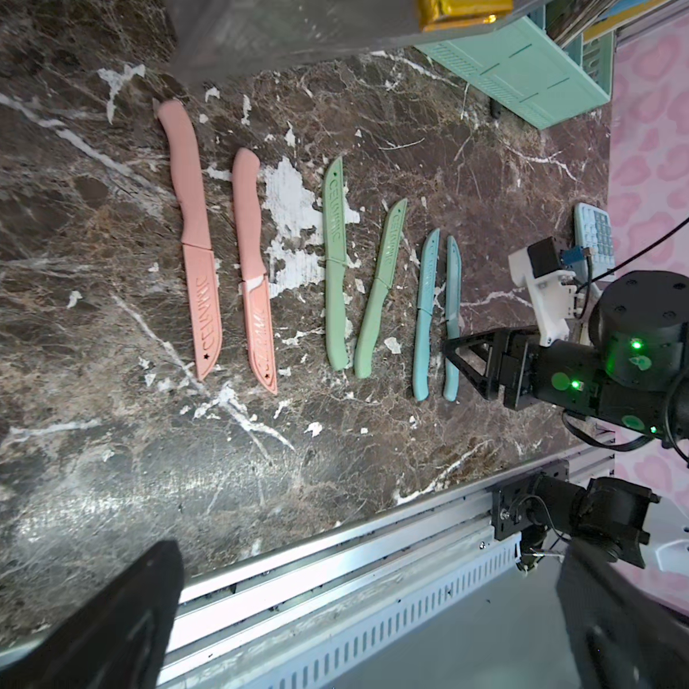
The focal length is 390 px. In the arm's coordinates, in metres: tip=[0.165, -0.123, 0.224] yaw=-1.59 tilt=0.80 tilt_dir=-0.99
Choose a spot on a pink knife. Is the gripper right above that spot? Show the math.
Pink knife: pixel (200, 264)
Going straight down, the gripper lands at: (161, 413)
Gap right in the picture ≈ 0.023 m
Gap up in the picture ≈ 0.093 m
Picture right, in the arm's axes = (cos(yaw), sin(yaw)) = (cos(-1.59), sin(-1.59)) = (-0.019, -1.000)
Picture up, in the arm's axes = (-sin(yaw), cos(yaw)) = (1.000, -0.019)
Move = gap right * picture right + gap up * picture up = 0.023 * (-0.019, -1.000) + 0.093 * (1.000, -0.019) = (0.093, -0.025) m
Goal = tip + move = (0.165, -0.123) + (0.093, -0.025) = (0.258, -0.148) m
Distance to move = sqrt(0.093^2 + (-0.025)^2) = 0.096 m
Lined up (within 0.02 m)? 0.096 >= 0.02, so no
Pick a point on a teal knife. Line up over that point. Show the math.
Teal knife: pixel (422, 355)
Going straight down, the gripper lands at: (161, 413)
Gap right in the picture ≈ 0.236 m
Gap up in the picture ≈ 0.026 m
Picture right, in the arm's axes = (cos(yaw), sin(yaw)) = (cos(-1.59), sin(-1.59)) = (-0.019, -1.000)
Picture up, in the arm's axes = (-sin(yaw), cos(yaw)) = (1.000, -0.019)
Move = gap right * picture right + gap up * picture up = 0.236 * (-0.019, -1.000) + 0.026 * (1.000, -0.019) = (0.022, -0.236) m
Goal = tip + move = (0.165, -0.123) + (0.022, -0.236) = (0.187, -0.359) m
Distance to move = sqrt(0.022^2 + (-0.236)^2) = 0.237 m
Lined up to begin with (within 0.02 m)? 0.237 >= 0.02, so no
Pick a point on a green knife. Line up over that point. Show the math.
Green knife: pixel (395, 221)
Going straight down, the gripper lands at: (161, 413)
Gap right in the picture ≈ 0.199 m
Gap up in the picture ≈ 0.146 m
Picture right, in the arm's axes = (cos(yaw), sin(yaw)) = (cos(-1.59), sin(-1.59)) = (-0.019, -1.000)
Picture up, in the arm's axes = (-sin(yaw), cos(yaw)) = (1.000, -0.019)
Move = gap right * picture right + gap up * picture up = 0.199 * (-0.019, -1.000) + 0.146 * (1.000, -0.019) = (0.142, -0.202) m
Goal = tip + move = (0.165, -0.123) + (0.142, -0.202) = (0.307, -0.325) m
Distance to move = sqrt(0.142^2 + (-0.202)^2) = 0.247 m
Lined up to begin with (within 0.02 m)? 0.247 >= 0.02, so no
